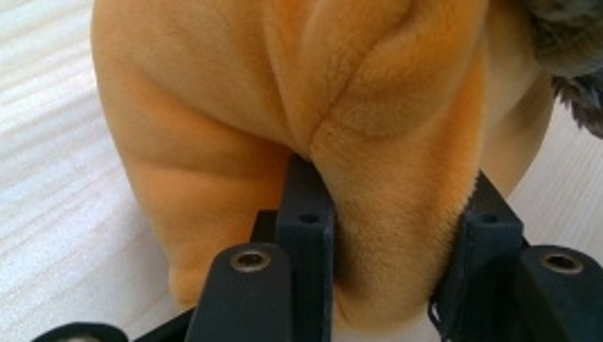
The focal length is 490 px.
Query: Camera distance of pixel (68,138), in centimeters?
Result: 17.2 centimeters
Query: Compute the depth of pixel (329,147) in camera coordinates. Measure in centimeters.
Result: 7.8 centimeters
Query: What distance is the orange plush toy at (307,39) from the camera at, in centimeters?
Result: 7.0 centimeters
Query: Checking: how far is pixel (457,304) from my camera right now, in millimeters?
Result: 79 millimeters
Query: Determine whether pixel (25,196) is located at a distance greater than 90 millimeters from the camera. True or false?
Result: True
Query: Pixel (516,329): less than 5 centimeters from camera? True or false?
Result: False
